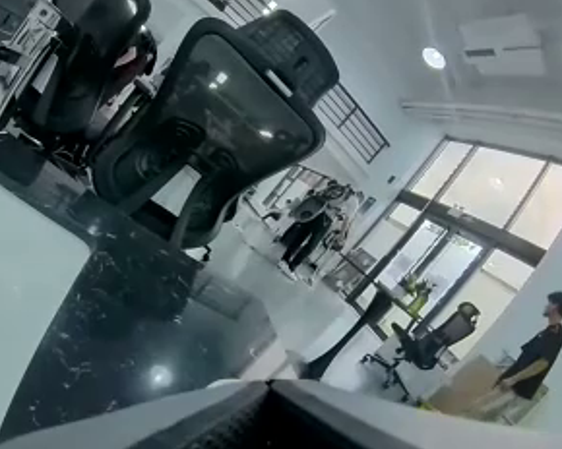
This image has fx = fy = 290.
### Guess how far the spot at [28, 209] is from the lens. Report lengths in m. Leave out the unit.
0.24

### How far would I have to move to get from the spot at [6, 364] to the spot at [440, 91] in a straight line in m? Leave out the unit.
7.44

### Between the spot at [357, 368] and the spot at [204, 10], which is nearer the lens?
spot at [357, 368]

### depth from camera for the spot at [456, 184]
Report lengths in m. Leave out the unit.
5.40

### Looking at this photo, what's the depth of the spot at [440, 91] in m? Leave out the unit.
5.82

### the spot at [345, 68] further from lens than the spot at [6, 364]
Write 1 for yes and 0 for no.
1

